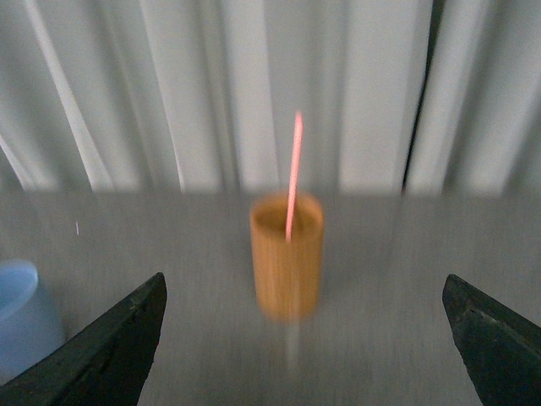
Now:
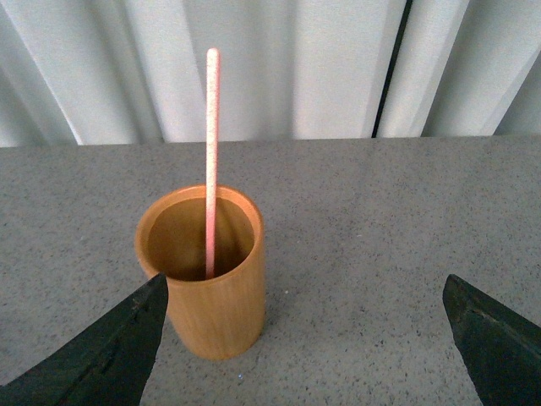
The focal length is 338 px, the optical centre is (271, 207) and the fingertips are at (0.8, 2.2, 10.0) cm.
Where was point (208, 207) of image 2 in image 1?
[288, 214]
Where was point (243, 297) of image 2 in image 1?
[306, 270]
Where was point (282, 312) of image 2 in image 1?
[331, 300]
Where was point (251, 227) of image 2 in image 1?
[316, 221]
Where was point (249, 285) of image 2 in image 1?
[311, 262]
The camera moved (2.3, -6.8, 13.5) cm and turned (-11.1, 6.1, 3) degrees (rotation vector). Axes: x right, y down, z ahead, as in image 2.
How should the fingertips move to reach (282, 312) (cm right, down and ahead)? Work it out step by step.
Match in image 1: (331, 300)
Lens distortion: small
Without the rotation = (331, 300) rotated by (11.1, -6.1, -3) degrees = (296, 229)
Parallax in y = 229 - 312 = -83 px
Pixels from centre = 229 - 207 = 22 px
Depth = (focal length * move down - pixels from centre * move ahead) / parallax = (338 * (-6.8) - 22 * 13.5) / (-83) = (-2298.4 - 297) / (-83) = -2595.4 / (-83) = 31.3 cm
Right of the camera = (x - centre x) * depth / focal length = (282 - 271) * 31.3 / 338 = 1.0 cm
Down from the camera = (y - centre y) * depth / focal length = (312 - 207) * 31.3 / 338 = 9.7 cm
From the fingertips = (right, down, depth) - fingertips = (1.0, 9.7, 31.3) - (0.8, 2.2, 10.0) = (0.2, 7.5, 21.3) cm
Between the fingers? no
